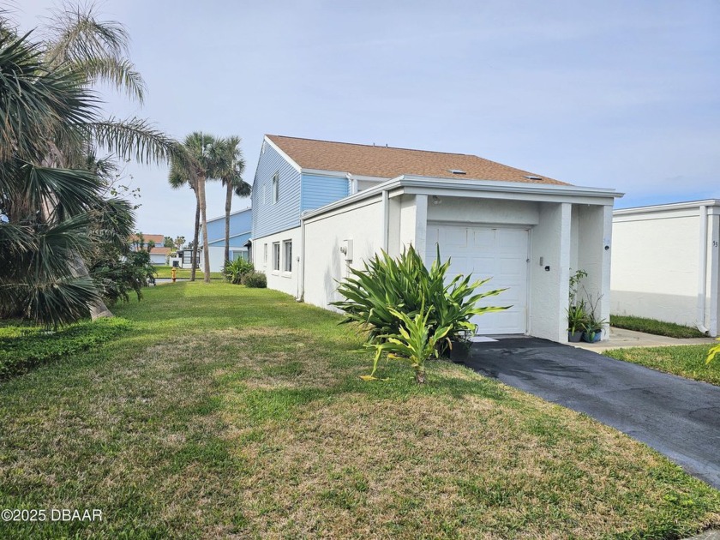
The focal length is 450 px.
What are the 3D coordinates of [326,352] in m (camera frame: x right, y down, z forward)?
(-0.51, 1.24, 6.73)

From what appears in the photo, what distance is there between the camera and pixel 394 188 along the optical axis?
7.91 m

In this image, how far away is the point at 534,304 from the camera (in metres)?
8.92

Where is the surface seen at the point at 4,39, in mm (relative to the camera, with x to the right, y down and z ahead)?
(-4559, -2953, 5773)

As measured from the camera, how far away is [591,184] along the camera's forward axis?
948 cm

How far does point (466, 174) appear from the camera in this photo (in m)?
15.9

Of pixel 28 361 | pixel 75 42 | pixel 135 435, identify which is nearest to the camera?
pixel 135 435

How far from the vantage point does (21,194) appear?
6.44m

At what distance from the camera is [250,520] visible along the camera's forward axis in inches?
100

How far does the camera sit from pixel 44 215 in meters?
9.45

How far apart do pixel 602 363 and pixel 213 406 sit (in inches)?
215

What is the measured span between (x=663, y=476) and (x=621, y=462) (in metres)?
0.26

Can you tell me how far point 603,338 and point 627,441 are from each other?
17.9ft

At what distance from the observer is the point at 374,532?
2465 millimetres

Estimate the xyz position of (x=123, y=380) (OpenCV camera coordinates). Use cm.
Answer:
(-272, 127, 517)

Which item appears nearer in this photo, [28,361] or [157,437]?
[157,437]

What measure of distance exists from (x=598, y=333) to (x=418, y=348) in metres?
5.15

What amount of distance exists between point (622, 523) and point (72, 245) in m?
6.78

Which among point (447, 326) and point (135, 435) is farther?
point (447, 326)

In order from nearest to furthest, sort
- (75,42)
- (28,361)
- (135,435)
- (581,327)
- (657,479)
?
(657,479) < (135,435) < (28,361) < (581,327) < (75,42)

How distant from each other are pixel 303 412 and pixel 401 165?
13805mm

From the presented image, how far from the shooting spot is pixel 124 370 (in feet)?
18.4

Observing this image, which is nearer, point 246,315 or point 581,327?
point 581,327
